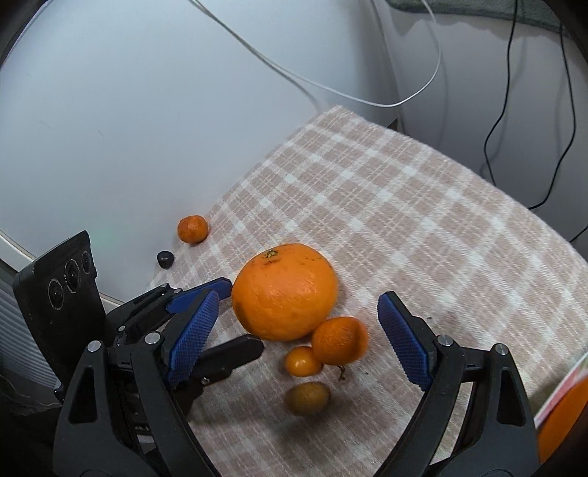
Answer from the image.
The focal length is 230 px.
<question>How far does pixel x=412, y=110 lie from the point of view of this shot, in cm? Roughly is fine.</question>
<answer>About 36 centimeters.</answer>
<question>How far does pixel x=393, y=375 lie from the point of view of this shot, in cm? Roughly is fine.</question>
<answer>About 12 centimeters.</answer>
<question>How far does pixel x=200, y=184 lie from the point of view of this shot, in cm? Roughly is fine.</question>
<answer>About 26 centimeters.</answer>
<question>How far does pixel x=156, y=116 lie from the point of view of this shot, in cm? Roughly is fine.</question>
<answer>About 19 centimeters.</answer>
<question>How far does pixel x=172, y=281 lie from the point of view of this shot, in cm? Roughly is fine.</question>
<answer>About 25 centimeters.</answer>
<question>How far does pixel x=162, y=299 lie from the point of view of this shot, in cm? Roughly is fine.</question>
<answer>About 16 centimeters.</answer>
